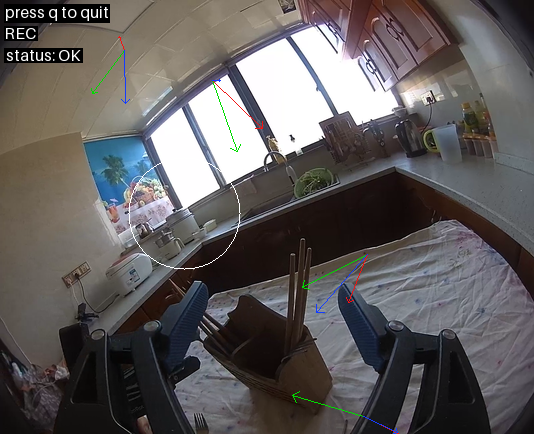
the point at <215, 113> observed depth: 6ft.
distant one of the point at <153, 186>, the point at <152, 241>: The point at <153, 186>.
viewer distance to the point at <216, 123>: 6ft.
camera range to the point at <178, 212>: 6ft.
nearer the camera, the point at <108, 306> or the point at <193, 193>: The point at <108, 306>.
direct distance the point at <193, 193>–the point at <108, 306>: 5ft.
